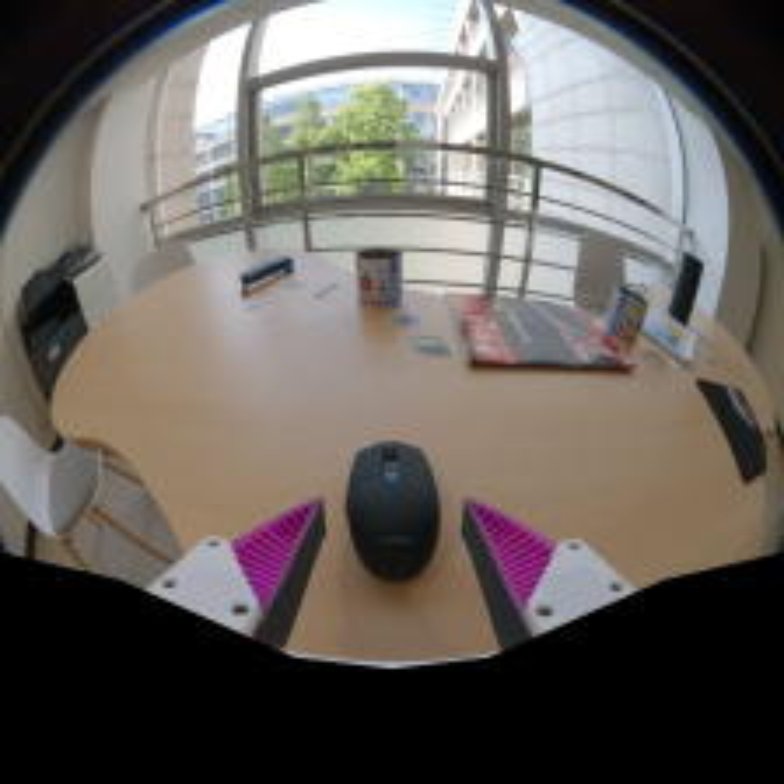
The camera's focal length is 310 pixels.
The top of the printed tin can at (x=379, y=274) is eighty-three millimetres above the table.
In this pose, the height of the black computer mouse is thirty-eight millimetres.
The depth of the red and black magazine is four hundred ten millimetres.
